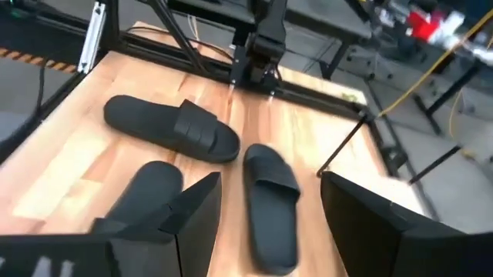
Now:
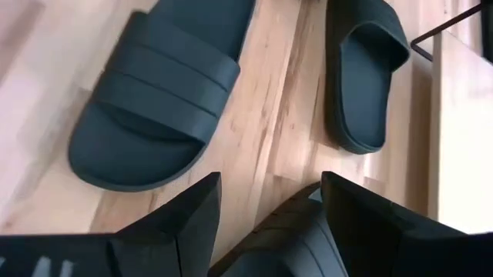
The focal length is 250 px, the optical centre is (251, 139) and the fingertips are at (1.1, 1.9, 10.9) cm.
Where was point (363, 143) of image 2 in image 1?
[279, 266]
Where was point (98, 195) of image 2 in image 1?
out of view
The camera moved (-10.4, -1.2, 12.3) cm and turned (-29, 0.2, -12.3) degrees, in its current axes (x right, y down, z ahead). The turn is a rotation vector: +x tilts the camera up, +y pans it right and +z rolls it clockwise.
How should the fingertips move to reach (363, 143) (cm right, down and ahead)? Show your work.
In image 1: (279, 266)
Lens distortion: small
With the camera's turn undone = (279, 266) rotated by (29, -0.2, 12.3) degrees = (263, 133)
Parallax in x = 263 - 363 = -100 px
Pixels from centre = 263 - 251 = 12 px
Depth = (focal length * move right - pixels from centre * move ahead) / parallax = (250 * (-10.4) - 12 * 12.3) / (-100) = (-2600 - 147.6) / (-100) = -2747.6 / (-100) = 27.5 cm
Right of the camera = (x - centre x) * depth / focal length = (363 - 251) * 27.5 / 250 = 12.3 cm
Down from the camera = (y - centre y) * depth / focal length = (143 - 139) * 27.5 / 250 = 0.4 cm
Offset = (right, down, depth) - fingertips = (12.3, 0.4, 27.5) - (1.1, 1.9, 10.9) = (11.2, -1.5, 16.6) cm
Between the fingers? no
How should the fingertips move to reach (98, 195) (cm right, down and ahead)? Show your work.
In image 1: out of view, so can't triangulate
Depth: about 18.9 cm
Right of the camera = (x - centre x) * depth / focal length = (98 - 251) * 18.9 / 250 = -11.6 cm
Down from the camera = (y - centre y) * depth / focal length = (195 - 139) * 18.9 / 250 = 4.2 cm
Offset = (right, down, depth) - fingertips = (-11.6, 4.2, 18.9) - (1.1, 1.9, 10.9) = (-12.7, 2.3, 8.0) cm
Between the fingers? no
